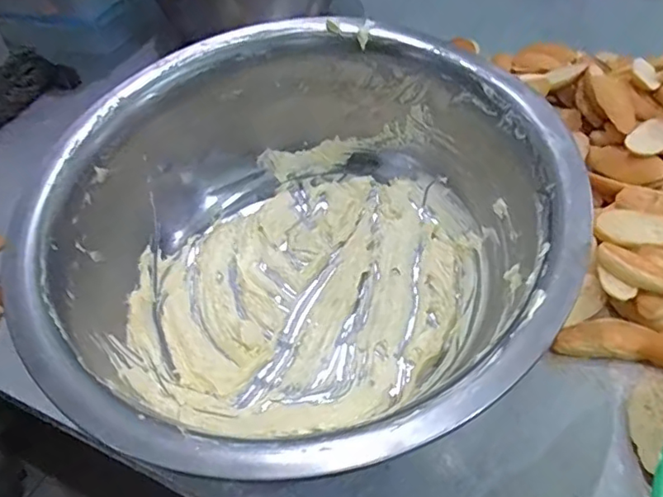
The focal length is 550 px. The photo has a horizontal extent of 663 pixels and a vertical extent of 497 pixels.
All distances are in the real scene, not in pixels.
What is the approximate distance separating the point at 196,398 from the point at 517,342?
0.305 meters

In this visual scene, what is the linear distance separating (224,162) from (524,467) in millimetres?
457

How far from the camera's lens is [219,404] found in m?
0.521

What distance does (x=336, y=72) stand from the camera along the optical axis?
2.053ft

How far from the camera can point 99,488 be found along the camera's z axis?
1063 millimetres

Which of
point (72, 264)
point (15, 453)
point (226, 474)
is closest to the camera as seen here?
point (226, 474)

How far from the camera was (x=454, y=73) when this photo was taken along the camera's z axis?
0.560 m

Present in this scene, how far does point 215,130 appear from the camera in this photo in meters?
0.646

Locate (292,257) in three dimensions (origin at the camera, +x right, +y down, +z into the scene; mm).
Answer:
(-44, 12, 634)

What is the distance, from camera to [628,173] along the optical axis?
2.161 feet

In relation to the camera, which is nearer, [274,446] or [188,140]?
[274,446]

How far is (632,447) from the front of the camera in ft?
1.498

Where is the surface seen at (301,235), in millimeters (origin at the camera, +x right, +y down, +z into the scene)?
(-34, -14, 648)

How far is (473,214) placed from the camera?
0.592 m

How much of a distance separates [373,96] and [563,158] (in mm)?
238

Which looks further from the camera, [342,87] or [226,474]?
[342,87]

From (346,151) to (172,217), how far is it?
0.220m

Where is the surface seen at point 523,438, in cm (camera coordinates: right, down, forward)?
(16.7, 16.6, 46.8)

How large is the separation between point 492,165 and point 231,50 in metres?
0.307

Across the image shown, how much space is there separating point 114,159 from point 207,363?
231 mm

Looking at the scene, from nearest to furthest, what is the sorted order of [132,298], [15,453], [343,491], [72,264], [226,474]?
[226,474] < [343,491] < [72,264] < [132,298] < [15,453]

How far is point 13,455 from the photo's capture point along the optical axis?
1028 millimetres
